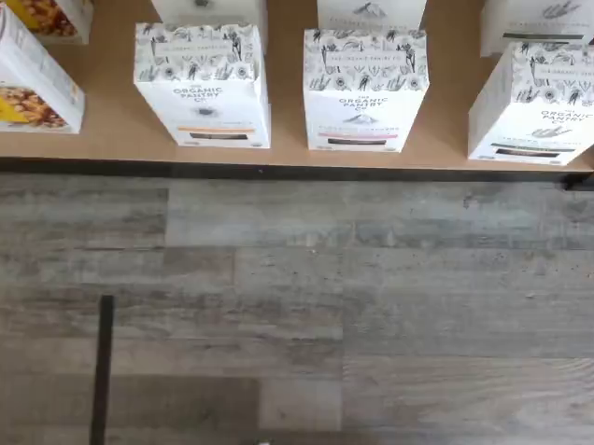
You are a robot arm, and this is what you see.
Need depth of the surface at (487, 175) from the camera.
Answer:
30.0 in
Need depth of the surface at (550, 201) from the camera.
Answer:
30.3 in
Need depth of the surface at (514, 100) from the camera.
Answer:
21.2 in
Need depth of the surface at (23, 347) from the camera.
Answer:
29.8 in
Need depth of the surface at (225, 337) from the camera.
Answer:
29.4 in
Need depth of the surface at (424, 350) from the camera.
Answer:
28.8 in
